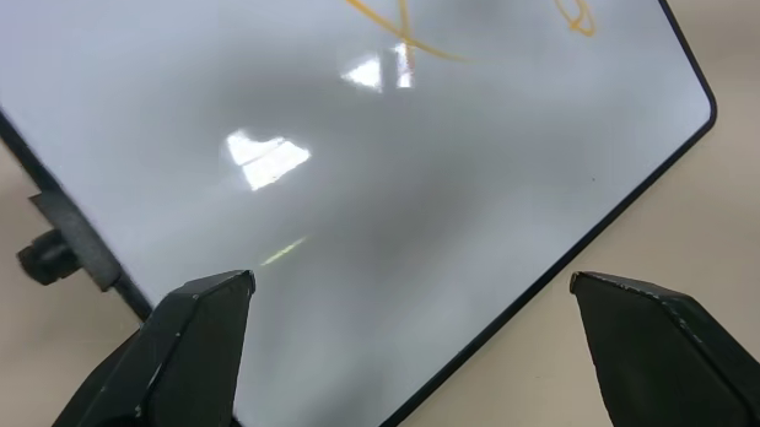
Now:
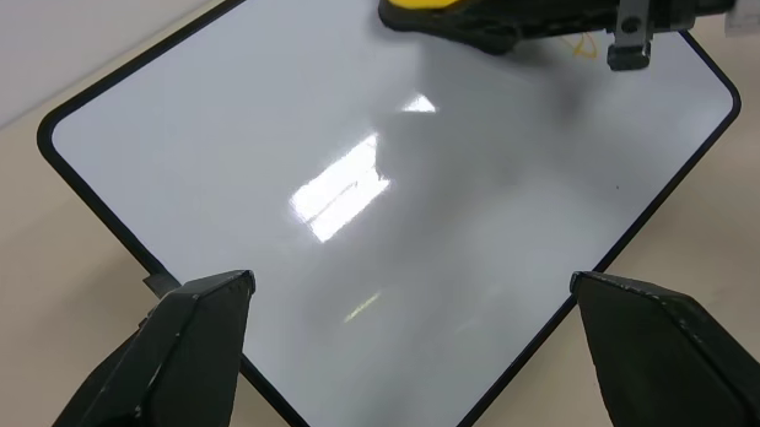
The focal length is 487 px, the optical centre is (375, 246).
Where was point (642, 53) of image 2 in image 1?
moved
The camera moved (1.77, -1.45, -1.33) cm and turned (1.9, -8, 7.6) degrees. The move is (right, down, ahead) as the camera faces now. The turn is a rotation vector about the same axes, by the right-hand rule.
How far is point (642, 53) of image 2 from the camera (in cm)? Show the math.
Same point in image 1: it moved, so can't triangulate
Depth by eye ≈ 16.1 cm
